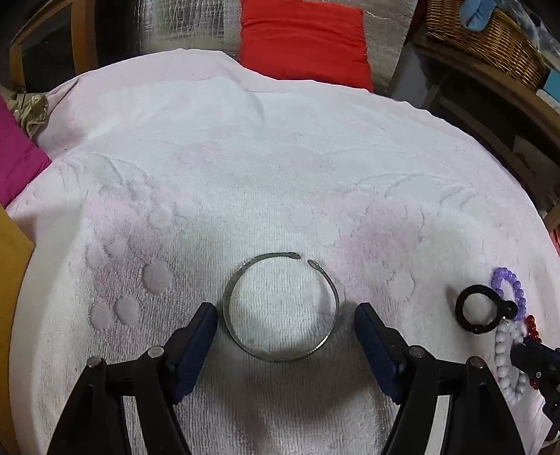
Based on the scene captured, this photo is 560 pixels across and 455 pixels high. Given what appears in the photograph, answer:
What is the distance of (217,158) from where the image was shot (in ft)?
0.607

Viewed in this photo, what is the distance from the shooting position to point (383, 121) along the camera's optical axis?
29.9 centimetres

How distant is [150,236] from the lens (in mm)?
130

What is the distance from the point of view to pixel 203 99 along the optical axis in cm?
27.8

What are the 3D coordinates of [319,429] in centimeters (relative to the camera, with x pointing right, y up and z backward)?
(1.8, -9.2, -7.4)

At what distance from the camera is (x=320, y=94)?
345 mm

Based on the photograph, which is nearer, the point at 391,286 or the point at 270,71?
the point at 391,286

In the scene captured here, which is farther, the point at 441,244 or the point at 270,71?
the point at 270,71

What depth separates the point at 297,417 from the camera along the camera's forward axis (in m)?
0.078

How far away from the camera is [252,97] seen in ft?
0.938

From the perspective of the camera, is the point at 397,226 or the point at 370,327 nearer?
the point at 370,327

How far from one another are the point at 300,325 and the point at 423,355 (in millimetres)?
63

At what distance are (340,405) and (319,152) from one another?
0.639ft

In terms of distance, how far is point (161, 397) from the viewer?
1.83 inches

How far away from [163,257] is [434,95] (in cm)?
117.7

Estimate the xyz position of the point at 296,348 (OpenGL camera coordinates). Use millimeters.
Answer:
(8, -59, -101)

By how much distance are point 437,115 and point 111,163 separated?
1177 millimetres
